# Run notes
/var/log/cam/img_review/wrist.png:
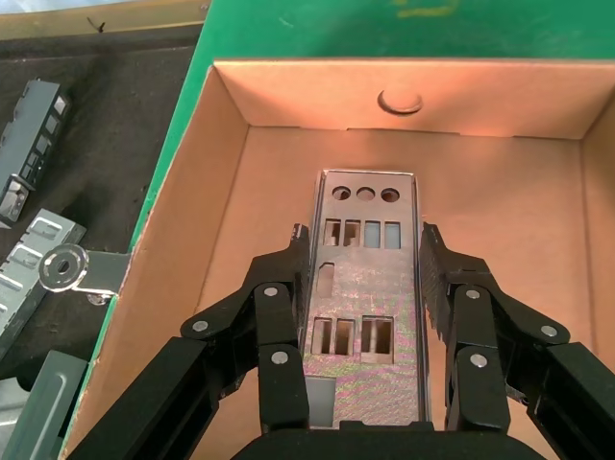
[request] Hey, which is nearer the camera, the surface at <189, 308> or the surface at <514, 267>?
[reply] The surface at <514, 267>.
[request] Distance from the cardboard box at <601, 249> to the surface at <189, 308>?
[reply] 21.2 cm.
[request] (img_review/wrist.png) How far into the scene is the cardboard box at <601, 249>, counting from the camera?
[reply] 18.8 cm.
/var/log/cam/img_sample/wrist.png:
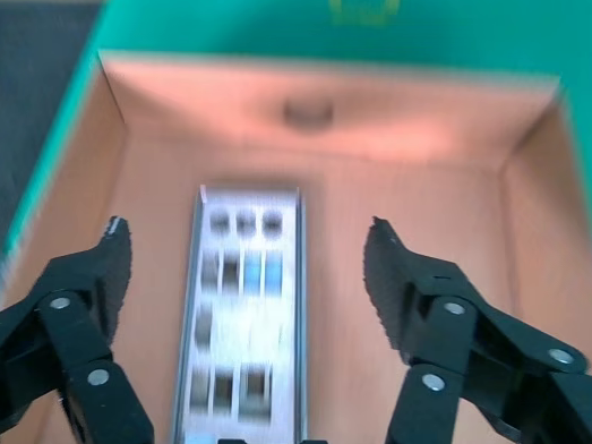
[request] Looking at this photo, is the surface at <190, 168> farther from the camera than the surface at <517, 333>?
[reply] Yes.
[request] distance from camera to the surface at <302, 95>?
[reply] 24.6 cm.
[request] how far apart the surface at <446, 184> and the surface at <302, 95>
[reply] 9.1 cm.
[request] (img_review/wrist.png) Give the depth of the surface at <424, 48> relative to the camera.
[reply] 25.7 cm.
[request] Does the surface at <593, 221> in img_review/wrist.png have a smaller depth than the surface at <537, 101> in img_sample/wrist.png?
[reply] Yes.
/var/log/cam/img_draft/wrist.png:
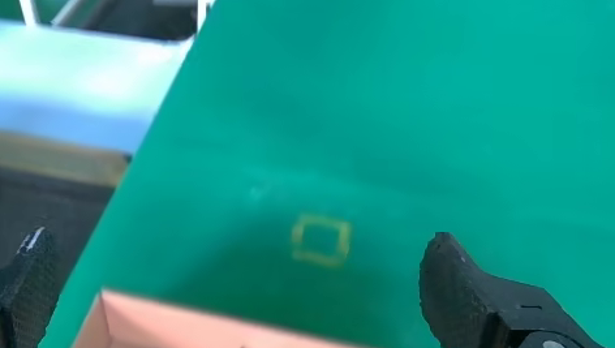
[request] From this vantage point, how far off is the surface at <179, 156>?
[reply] 43.7 cm.
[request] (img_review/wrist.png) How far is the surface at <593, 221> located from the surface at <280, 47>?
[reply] 22.0 cm.
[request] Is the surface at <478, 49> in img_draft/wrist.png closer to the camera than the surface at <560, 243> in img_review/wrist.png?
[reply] No.
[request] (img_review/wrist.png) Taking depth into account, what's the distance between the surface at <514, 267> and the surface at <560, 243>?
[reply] 2.8 cm.
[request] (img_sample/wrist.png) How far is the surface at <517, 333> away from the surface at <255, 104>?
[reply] 17.6 cm.
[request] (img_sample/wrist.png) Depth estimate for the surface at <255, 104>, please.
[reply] 25.3 cm.
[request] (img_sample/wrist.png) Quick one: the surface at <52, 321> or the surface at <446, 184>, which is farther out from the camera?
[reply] The surface at <446, 184>.
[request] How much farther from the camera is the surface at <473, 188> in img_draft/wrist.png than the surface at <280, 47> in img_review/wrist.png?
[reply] 16.7 cm.
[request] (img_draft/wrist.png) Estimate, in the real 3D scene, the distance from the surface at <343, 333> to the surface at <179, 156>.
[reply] 18.8 cm.
